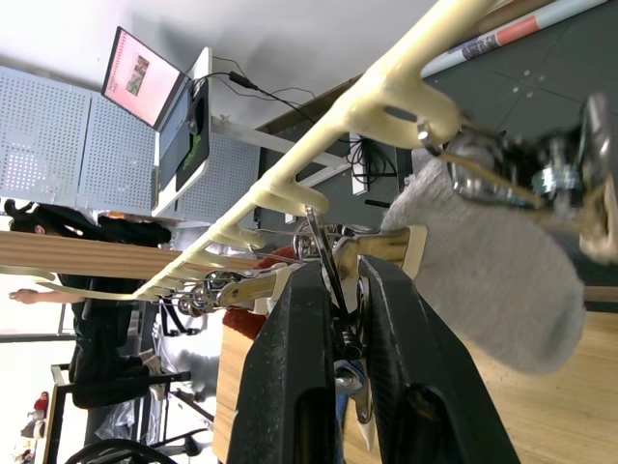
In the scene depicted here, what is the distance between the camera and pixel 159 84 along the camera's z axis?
1205 millimetres

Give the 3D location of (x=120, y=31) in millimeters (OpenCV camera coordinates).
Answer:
(-544, -567, 1068)

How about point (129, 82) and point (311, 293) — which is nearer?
point (311, 293)

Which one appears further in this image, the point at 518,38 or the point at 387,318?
the point at 518,38

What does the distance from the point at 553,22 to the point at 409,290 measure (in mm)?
1178

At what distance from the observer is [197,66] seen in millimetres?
1137

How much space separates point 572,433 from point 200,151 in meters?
0.974

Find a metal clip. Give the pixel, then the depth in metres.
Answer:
[327,252], 0.093 metres

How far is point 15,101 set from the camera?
1.402 meters

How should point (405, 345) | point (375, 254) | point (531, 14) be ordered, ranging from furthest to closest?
point (531, 14) > point (375, 254) > point (405, 345)

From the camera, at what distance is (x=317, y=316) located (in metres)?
0.072

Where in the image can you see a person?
(105, 320)

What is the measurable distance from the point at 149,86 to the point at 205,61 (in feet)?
0.872

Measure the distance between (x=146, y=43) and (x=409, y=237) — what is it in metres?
1.373

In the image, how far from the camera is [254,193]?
106 mm

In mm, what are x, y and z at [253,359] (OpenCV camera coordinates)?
(-10, 23, 69)

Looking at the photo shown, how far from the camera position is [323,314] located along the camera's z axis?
7.2 centimetres

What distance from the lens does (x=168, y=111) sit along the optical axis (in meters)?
1.292

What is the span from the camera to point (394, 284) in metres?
0.079
